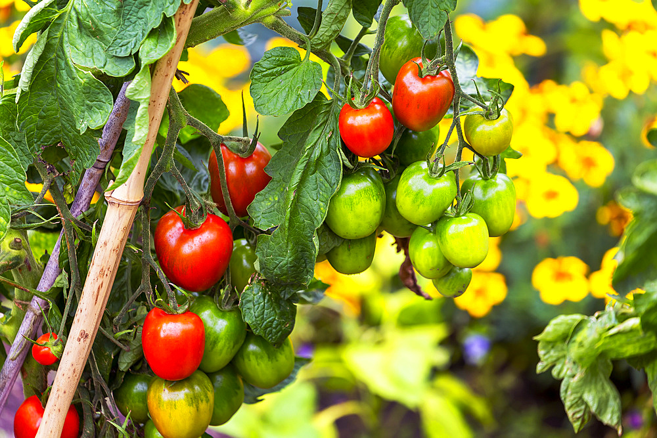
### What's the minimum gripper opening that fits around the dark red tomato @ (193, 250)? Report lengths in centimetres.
4.8 cm

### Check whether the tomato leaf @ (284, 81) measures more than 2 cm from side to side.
Yes

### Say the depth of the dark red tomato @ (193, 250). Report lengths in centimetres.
48.9 cm

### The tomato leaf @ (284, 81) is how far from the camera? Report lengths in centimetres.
48.3 cm

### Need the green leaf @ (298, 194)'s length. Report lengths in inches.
4.5 in

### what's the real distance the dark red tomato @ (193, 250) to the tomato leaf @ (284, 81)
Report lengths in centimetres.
11.4 cm

